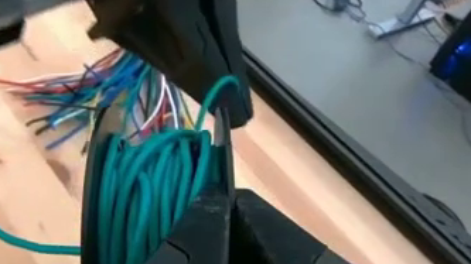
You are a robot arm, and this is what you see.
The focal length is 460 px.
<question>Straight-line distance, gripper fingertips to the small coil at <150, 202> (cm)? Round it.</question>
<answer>2 cm</answer>
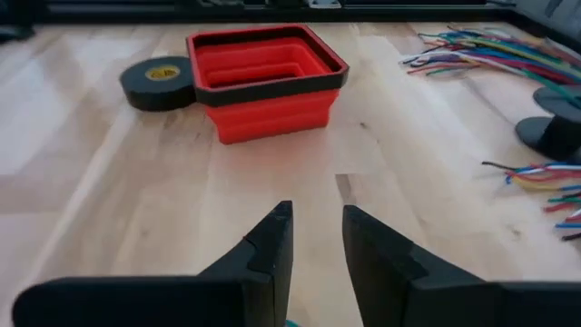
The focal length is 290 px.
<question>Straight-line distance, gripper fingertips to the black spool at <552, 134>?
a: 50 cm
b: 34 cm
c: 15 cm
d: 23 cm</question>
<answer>d</answer>
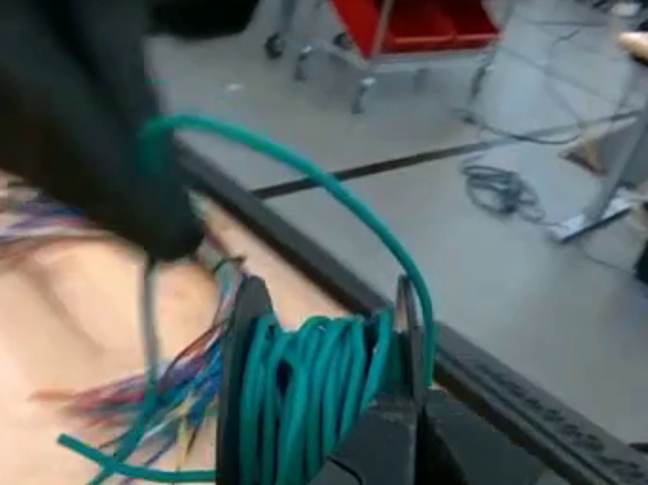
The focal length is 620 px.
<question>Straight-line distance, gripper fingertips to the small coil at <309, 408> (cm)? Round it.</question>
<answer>2 cm</answer>
